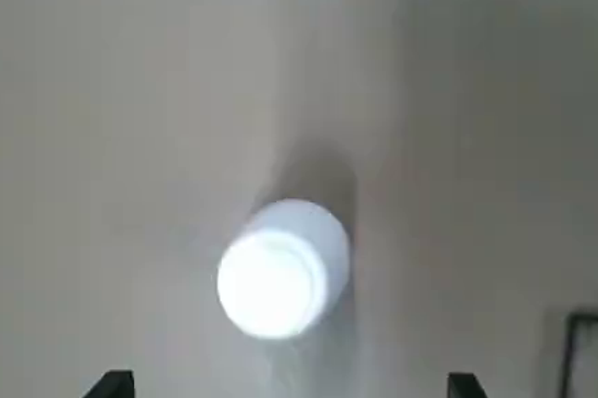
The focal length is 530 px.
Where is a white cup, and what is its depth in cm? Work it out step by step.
Position in the image: (282, 266)
Opposite edges: (242, 228), (326, 311)
Span in pixels = sqrt((326 - 242)^2 + (311 - 228)^2) = 118 px
Real span ≈ 5.9 cm
Distance from the camera = focal length * real span / span in pixels = 530 * 5.9 / 118 = 26.5 cm
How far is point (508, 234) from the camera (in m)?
0.334
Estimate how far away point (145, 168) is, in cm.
34.9
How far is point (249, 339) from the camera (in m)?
0.353
